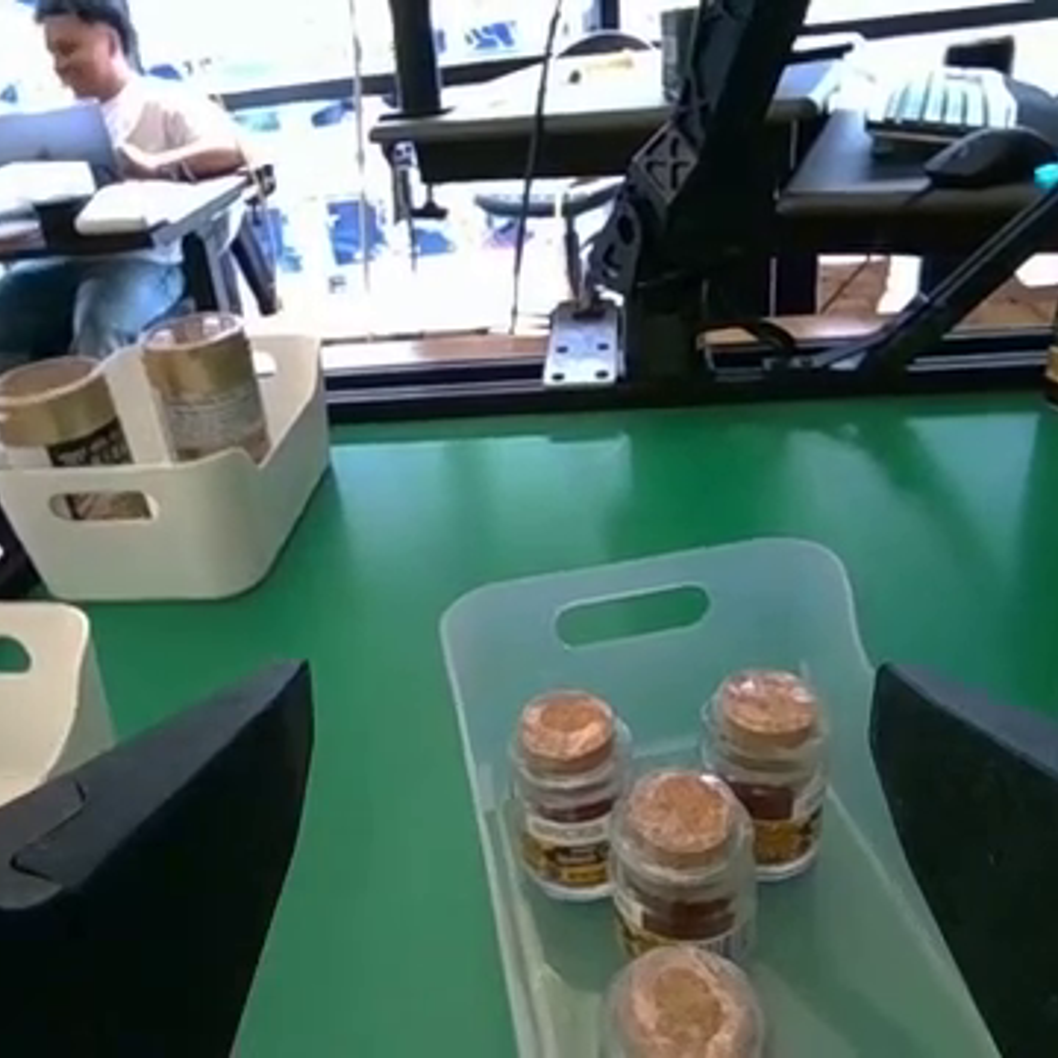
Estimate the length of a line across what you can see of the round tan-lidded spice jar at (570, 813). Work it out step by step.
Real size: about 6.7 cm
Edge pixels: (570, 692), (570, 900)
Apparent size = 900 - 692 = 208 px
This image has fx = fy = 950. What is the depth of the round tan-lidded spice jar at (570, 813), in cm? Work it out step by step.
Depth = focal length * real size / apparent size = 950 * 6.7 / 208 = 30.6 cm
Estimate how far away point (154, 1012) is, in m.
0.070
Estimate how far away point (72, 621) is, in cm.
34.2
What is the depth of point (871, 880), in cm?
31.0
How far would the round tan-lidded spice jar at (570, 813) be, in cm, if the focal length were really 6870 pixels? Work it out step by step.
Depth = focal length * real size / apparent size = 6870 * 6.7 / 208 = 221.3 cm
